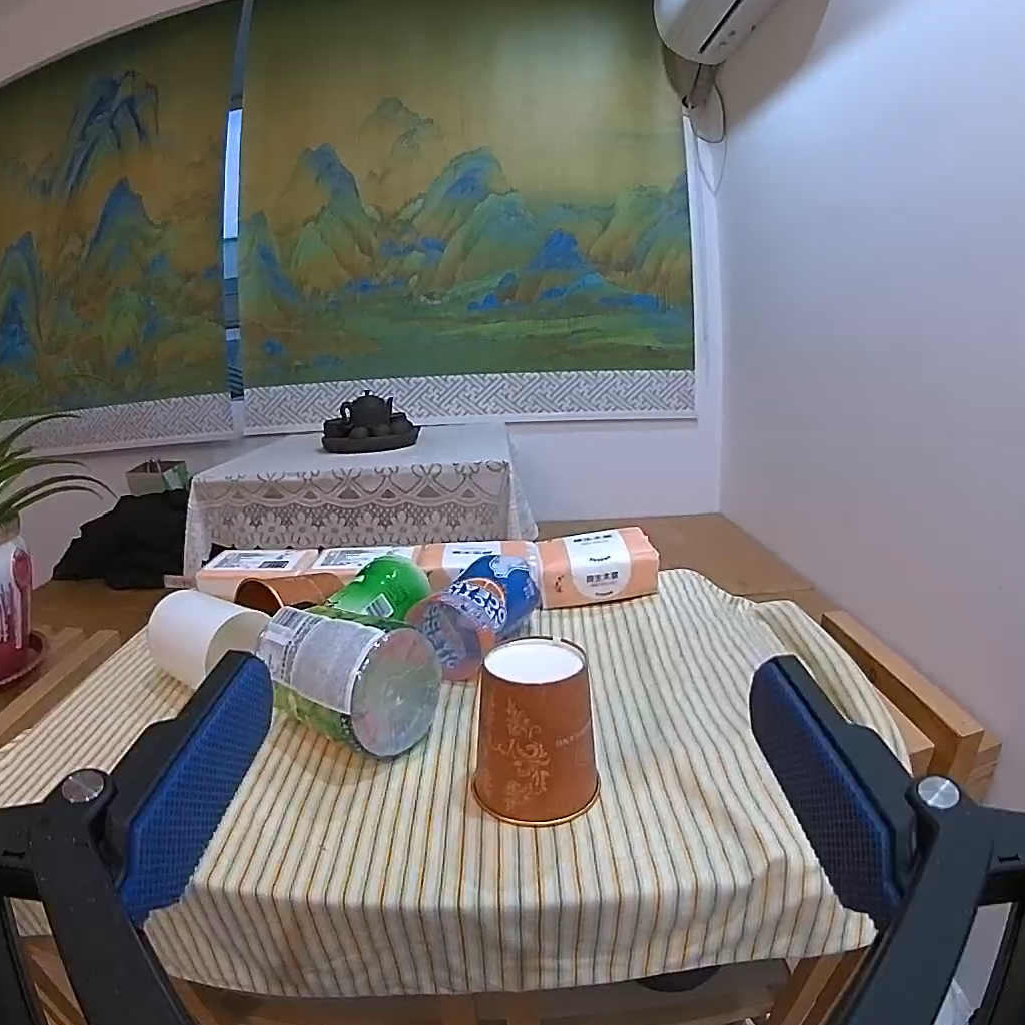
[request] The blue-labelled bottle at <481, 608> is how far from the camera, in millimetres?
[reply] Approximately 455 millimetres
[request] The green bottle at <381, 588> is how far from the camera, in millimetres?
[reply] Approximately 491 millimetres
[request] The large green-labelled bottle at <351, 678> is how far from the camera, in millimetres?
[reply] Approximately 323 millimetres
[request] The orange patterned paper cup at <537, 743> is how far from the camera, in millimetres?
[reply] Approximately 290 millimetres
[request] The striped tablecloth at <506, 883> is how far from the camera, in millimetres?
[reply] Approximately 251 millimetres
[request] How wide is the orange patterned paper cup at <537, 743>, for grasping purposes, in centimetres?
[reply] Approximately 6.0 centimetres
